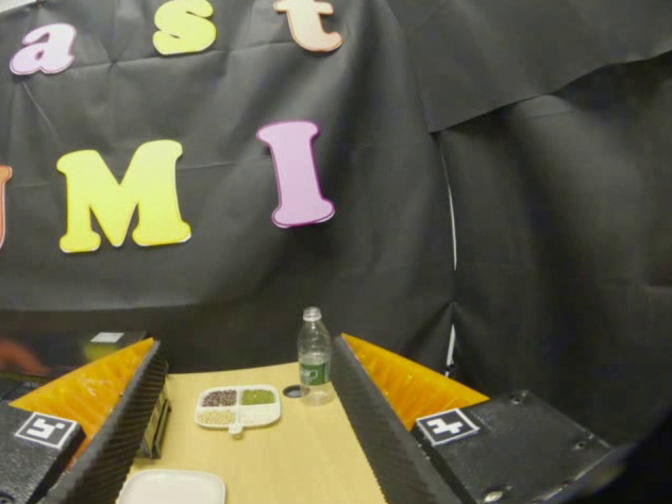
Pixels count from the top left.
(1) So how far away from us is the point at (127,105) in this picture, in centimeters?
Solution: 68.4 cm
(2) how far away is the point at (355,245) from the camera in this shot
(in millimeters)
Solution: 907 mm
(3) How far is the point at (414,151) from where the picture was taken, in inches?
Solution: 36.5 in
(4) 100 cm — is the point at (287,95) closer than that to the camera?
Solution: yes
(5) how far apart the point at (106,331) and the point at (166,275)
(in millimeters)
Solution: 237 mm
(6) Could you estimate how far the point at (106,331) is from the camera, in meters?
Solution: 0.699 m
